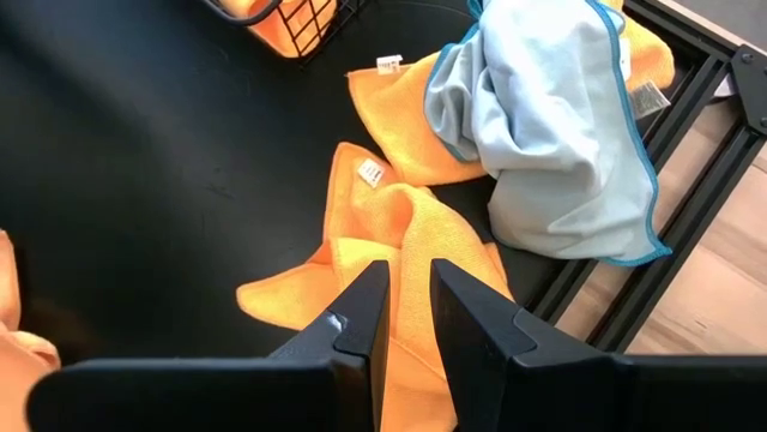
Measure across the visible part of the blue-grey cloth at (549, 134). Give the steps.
Actual size ~ 14.9 cm
Edges: (454, 154), (632, 117)
Size in pixels = sqrt((632 - 454)**2 + (154 - 117)**2) = 182 px
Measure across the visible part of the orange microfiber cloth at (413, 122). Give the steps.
Actual size ~ 10.6 cm
Edges: (394, 73), (437, 184)
Size in pixels = sqrt((437 - 394)**2 + (184 - 73)**2) = 119 px
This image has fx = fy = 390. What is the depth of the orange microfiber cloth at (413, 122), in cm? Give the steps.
Distance from the camera = focal length * actual size / size in pixels = 390 * 10.6 / 119 = 34.7 cm
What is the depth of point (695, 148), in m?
0.337
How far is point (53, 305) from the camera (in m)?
0.358
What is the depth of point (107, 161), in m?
0.373
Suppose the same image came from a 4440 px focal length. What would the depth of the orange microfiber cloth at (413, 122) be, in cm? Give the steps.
Distance from the camera = focal length * actual size / size in pixels = 4440 * 10.6 / 119 = 395.5 cm
